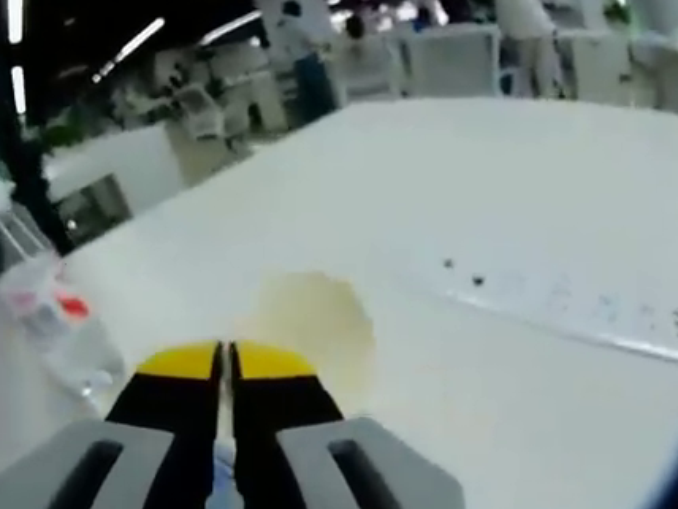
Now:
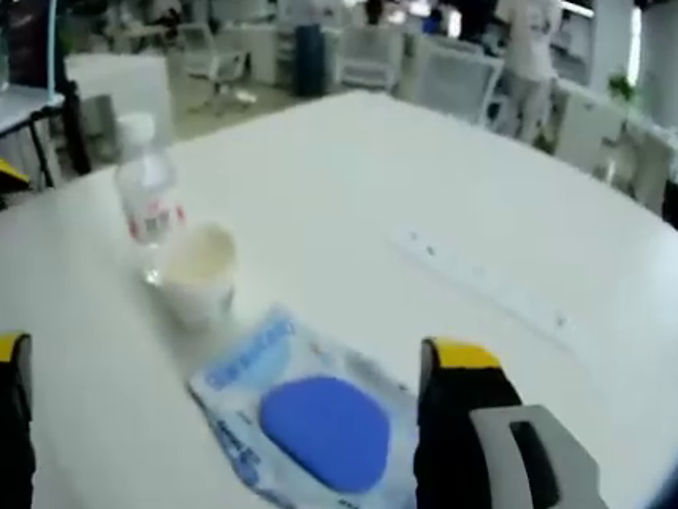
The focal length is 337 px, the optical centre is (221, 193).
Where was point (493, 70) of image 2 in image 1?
[490, 37]
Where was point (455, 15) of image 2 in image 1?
[437, 1]
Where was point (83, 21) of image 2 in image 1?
[93, 107]
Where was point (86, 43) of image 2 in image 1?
[97, 128]
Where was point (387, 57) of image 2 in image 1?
[386, 67]
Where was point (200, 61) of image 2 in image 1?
[204, 121]
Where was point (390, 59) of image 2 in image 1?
[390, 68]
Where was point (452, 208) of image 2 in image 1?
[491, 204]
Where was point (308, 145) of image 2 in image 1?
[295, 177]
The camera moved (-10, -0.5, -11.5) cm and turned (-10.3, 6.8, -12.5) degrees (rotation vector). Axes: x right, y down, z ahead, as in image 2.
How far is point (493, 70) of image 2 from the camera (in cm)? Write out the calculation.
Match in image 1: (490, 37)
Lens distortion: too large to triangulate
Depth by eye ~ 104.7 cm
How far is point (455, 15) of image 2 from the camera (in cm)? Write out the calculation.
Match in image 1: (437, 1)
Lens distortion: too large to triangulate
Depth by eye ~ 219.3 cm
